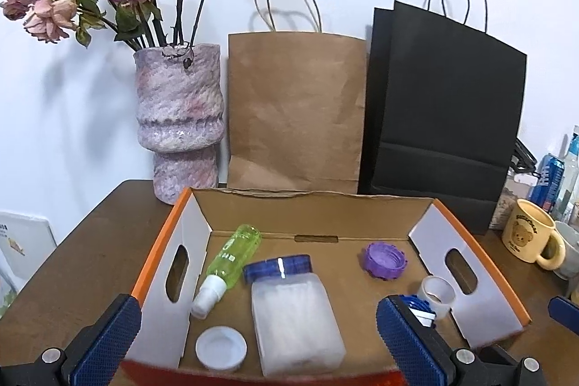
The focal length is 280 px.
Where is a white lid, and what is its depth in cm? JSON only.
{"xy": [213, 287], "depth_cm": 24.8}
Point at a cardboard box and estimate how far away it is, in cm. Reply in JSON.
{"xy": [326, 226], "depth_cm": 34.6}
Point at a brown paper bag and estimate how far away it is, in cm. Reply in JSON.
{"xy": [296, 93], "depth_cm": 36.1}
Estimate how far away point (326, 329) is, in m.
0.198
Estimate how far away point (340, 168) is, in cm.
39.3
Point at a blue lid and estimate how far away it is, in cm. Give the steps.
Pixel: (283, 267)
Edges: (243, 275), (310, 261)
Span in the image = √((310 − 243)² + (275 − 261)²) = 68 px
Real span ≈ 6.1 cm
Depth = focal length × real span ÷ span in the image = 280 × 6.1 ÷ 68 = 25.1 cm
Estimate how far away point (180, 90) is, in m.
0.316
